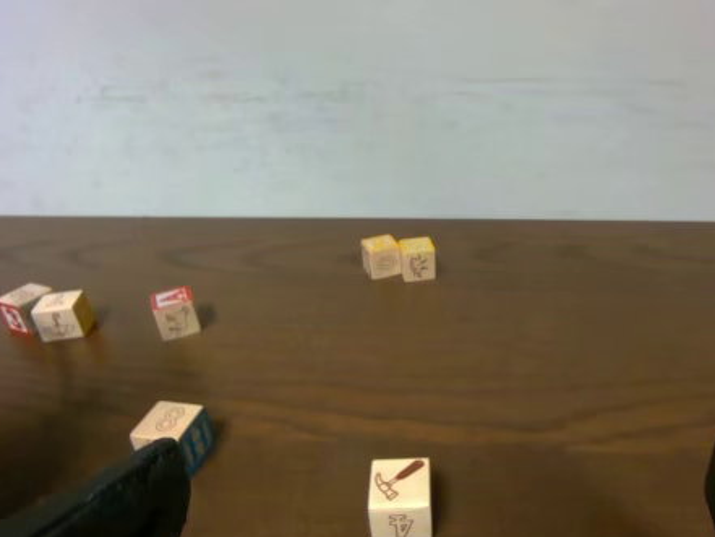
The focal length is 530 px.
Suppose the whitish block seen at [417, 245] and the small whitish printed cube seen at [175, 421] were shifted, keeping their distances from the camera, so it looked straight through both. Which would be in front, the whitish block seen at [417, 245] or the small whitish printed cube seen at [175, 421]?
the small whitish printed cube
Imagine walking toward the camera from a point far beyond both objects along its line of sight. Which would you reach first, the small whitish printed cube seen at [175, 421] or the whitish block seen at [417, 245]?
the whitish block
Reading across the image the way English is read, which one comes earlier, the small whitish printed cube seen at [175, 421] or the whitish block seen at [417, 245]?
the small whitish printed cube
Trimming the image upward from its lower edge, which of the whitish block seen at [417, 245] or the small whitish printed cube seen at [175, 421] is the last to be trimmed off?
the whitish block
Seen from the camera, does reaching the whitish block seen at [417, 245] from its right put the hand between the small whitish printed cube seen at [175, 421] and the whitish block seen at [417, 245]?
no
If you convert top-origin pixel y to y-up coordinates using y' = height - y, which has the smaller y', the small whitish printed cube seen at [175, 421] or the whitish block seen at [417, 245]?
the small whitish printed cube
